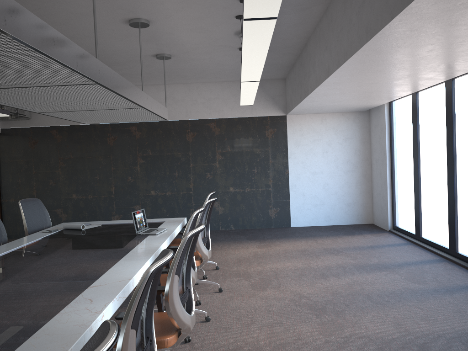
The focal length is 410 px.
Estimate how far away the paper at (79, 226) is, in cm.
568.6
